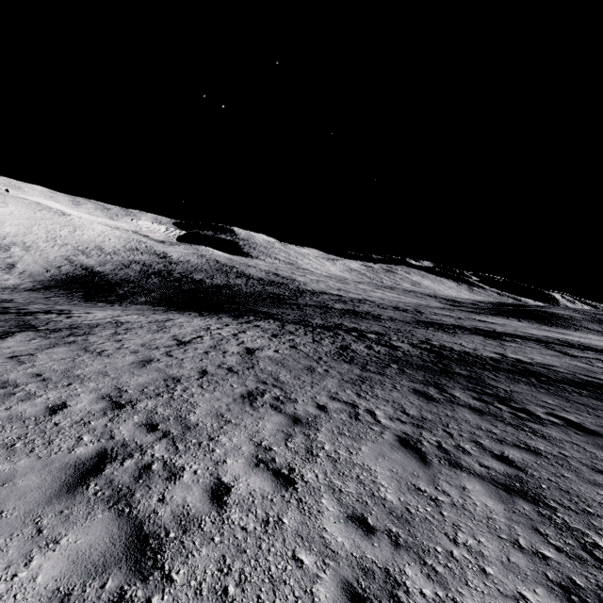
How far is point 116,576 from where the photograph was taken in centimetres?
292

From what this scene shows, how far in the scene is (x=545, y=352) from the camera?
65.6 ft

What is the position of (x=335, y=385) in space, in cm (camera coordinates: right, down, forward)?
(116, 285, 1020)

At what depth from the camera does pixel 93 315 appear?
21.8 meters

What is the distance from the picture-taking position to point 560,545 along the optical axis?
13.5 ft

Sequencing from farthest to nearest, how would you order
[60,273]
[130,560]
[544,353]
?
1. [60,273]
2. [544,353]
3. [130,560]

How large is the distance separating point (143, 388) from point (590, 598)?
28.1 ft

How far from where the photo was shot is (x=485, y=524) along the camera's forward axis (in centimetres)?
438

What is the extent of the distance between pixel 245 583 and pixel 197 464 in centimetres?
213

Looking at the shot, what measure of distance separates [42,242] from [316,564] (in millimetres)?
102225

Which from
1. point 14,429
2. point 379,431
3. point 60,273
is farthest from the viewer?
point 60,273

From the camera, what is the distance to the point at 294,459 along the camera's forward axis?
5.43m

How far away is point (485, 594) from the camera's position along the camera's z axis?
10.8ft

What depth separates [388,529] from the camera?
159 inches

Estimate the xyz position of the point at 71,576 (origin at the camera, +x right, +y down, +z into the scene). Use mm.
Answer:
(-2186, 2606, 2861)

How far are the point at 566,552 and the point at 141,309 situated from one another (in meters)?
41.7

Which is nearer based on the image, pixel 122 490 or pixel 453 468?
pixel 122 490

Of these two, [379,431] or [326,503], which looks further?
[379,431]

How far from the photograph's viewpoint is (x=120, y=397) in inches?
276

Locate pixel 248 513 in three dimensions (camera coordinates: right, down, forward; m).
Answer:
(-0.70, 2.80, 3.97)

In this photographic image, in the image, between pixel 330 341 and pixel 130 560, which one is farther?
pixel 330 341

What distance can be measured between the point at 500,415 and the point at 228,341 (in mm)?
11960

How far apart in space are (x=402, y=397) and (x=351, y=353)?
6332mm
